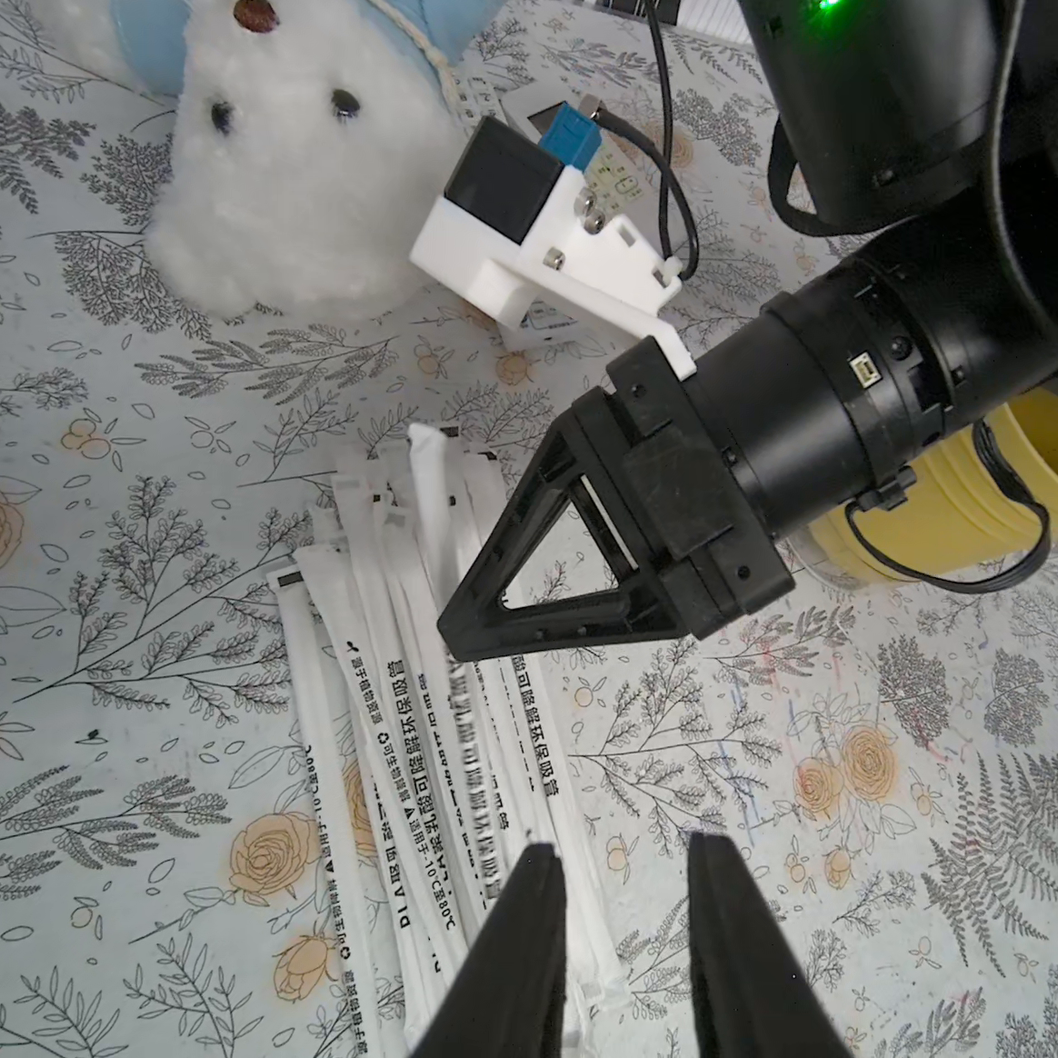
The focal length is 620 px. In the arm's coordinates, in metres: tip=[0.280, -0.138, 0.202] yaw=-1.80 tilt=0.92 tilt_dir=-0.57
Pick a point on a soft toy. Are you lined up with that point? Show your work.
Soft toy: pixel (314, 128)
Spot straight below the gripper: (446, 812)
Gap right in the picture ≈ -0.082 m
Gap up in the picture ≈ 0.225 m
Picture right, in the arm's axes = (cos(yaw), sin(yaw)) = (cos(-1.80), sin(-1.80)) = (-0.227, -0.974)
Picture up, in the arm's axes = (-sin(yaw), cos(yaw)) = (0.974, -0.227)
Move = gap right · picture right + gap up · picture up = -0.082 · (-0.227, -0.974) + 0.225 · (0.974, -0.227) = (0.238, 0.029) m
Target = tip + move = (0.280, -0.138) + (0.238, 0.029) = (0.518, -0.109) m
Length of the move = √(0.238² + 0.029²) = 0.240 m
Lined up (within 0.02 m)? 0.240 ≥ 0.02, so no
